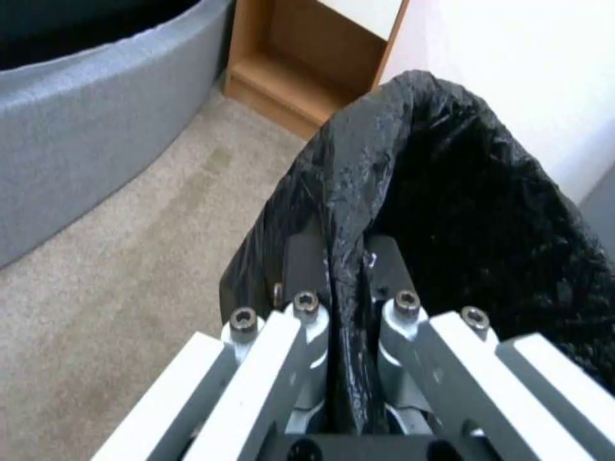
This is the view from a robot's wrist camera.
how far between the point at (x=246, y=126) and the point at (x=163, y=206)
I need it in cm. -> 33.3 centimetres
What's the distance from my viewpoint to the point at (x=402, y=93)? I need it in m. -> Somewhere near 0.163 metres.
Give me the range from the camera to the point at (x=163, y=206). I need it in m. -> Roughly 0.584 metres.
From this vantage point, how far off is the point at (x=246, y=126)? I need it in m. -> I'd estimate 0.846 metres.
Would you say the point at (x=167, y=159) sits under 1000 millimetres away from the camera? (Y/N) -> Y.
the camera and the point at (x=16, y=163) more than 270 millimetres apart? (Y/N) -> Y.
